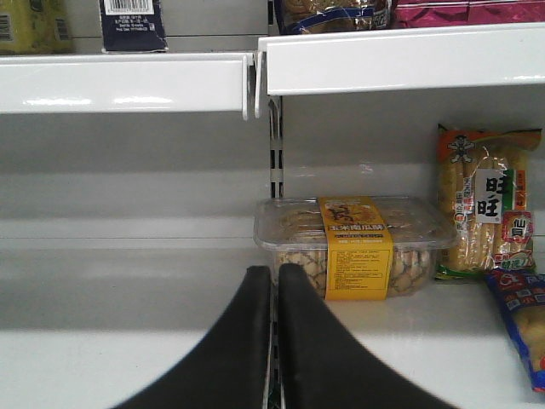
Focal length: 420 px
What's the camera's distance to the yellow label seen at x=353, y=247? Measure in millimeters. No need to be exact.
about 474 millimeters
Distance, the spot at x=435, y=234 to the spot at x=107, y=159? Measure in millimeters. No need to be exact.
about 463 millimeters
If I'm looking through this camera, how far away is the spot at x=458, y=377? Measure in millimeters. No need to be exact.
about 400 millimeters
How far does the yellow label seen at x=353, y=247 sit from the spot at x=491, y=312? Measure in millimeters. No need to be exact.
about 181 millimeters
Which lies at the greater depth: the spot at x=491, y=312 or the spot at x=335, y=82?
the spot at x=491, y=312
